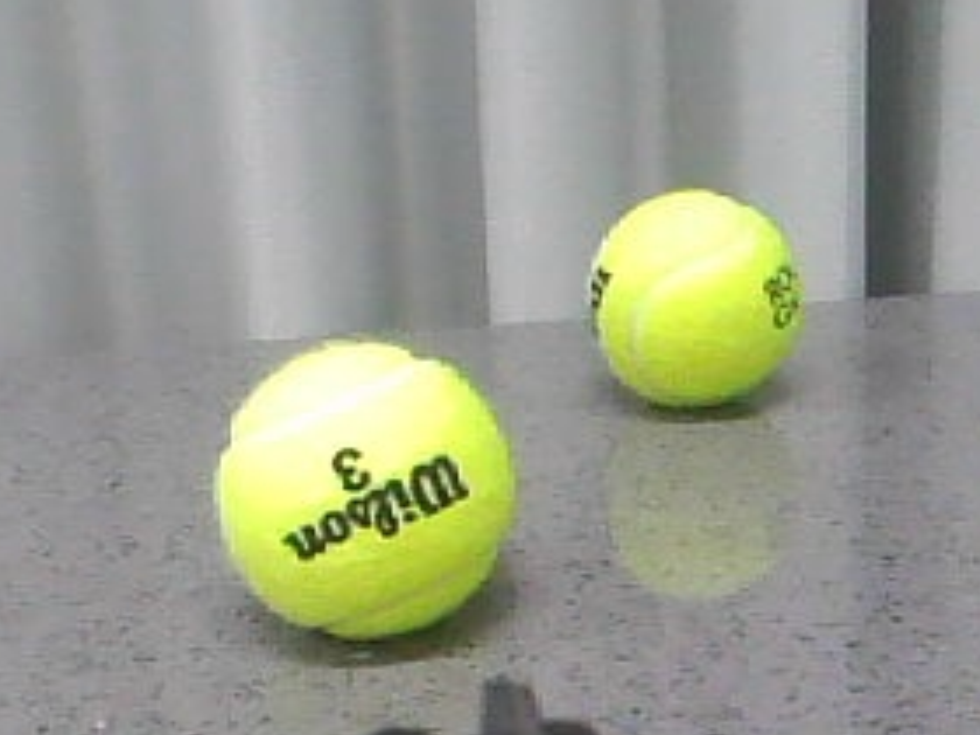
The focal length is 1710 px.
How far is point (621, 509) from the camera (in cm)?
47.2
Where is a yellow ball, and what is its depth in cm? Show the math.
Location: (365, 488)
Opposite edges: (218, 490), (516, 490)
Apparent size = 516 - 218 = 298 px
Physical size ≈ 6.7 cm
Distance = focal length * physical size / apparent size = 1710 * 6.7 / 298 = 38.4 cm
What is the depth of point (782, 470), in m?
0.494
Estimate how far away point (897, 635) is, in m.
0.384
